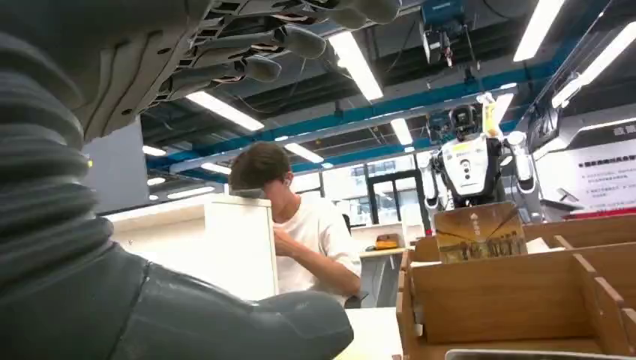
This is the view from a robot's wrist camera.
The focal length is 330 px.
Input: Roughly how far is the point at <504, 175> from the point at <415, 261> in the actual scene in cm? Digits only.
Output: 219.0
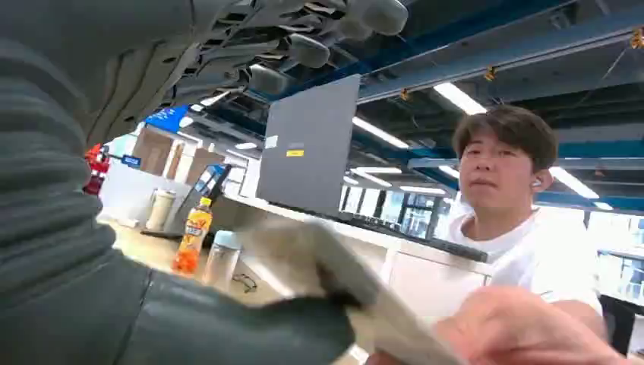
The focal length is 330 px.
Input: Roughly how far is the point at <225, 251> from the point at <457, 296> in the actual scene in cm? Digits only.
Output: 50.2
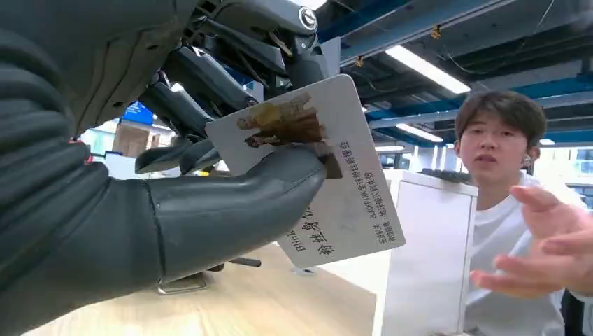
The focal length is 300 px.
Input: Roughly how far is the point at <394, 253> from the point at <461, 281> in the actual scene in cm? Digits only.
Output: 15.9
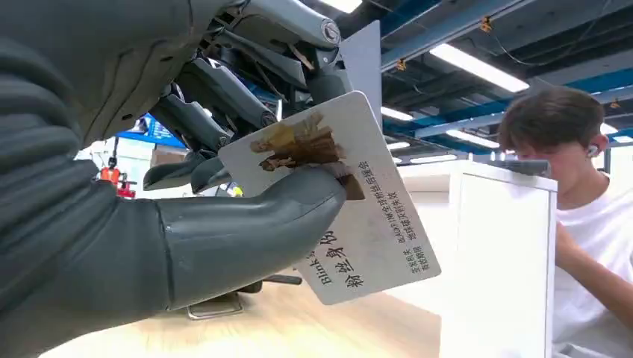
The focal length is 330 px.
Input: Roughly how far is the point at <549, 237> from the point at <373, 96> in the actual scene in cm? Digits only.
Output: 33.8
